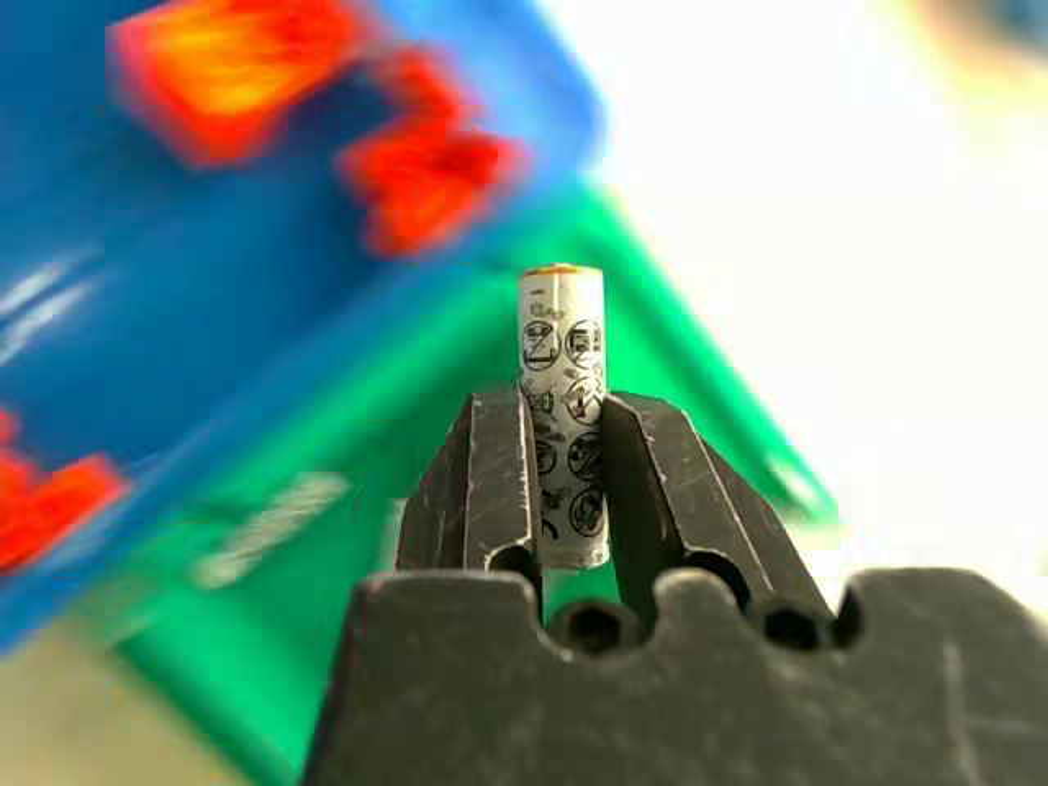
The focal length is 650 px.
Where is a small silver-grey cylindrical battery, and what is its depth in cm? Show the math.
Pixel: (560, 420)
Edge pixels: (559, 265), (568, 568)
Apparent size = √((568 - 559)² + (568 - 265)²) = 303 px
Physical size ≈ 4.8 cm
Distance = focal length × physical size / apparent size = 650 × 4.8 / 303 = 10.3 cm
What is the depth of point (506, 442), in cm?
8.0
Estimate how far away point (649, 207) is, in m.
0.234
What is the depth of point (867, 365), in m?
0.262
